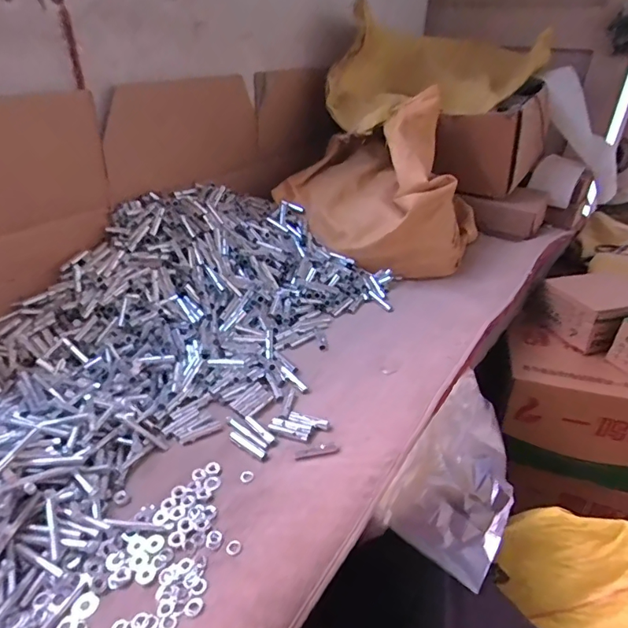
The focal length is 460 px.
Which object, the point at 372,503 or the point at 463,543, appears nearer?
the point at 372,503

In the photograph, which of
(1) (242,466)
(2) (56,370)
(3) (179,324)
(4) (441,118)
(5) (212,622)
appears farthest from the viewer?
(4) (441,118)

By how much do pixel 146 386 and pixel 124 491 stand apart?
0.132 metres

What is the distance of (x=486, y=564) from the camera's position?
0.452 m

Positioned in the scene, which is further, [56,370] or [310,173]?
[310,173]

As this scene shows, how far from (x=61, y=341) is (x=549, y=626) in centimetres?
66.2

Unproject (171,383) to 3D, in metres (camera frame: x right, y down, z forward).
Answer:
(-0.160, 0.078, 0.522)

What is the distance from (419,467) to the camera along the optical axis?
1.632 feet

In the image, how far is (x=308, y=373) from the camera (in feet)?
1.851

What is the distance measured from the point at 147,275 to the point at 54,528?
0.334 m

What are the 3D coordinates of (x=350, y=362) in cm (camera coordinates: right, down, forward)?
(4.6, 6.1, 58.9)

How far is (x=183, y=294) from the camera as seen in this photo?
0.623 m

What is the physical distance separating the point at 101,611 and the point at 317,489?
7.48 inches

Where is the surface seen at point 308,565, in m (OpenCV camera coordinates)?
(-0.004, 0.204, 0.376)

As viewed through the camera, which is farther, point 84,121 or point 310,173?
point 310,173

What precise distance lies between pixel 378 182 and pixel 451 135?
0.185 metres

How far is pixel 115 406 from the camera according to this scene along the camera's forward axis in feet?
1.516

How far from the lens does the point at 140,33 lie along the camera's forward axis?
0.588 meters

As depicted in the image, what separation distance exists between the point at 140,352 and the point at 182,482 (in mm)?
180

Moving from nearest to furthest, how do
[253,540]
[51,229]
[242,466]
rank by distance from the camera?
1. [253,540]
2. [242,466]
3. [51,229]

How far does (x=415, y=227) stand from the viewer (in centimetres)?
72.1

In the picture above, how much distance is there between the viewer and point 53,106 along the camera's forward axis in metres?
0.563

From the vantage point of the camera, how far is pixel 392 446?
0.467 m
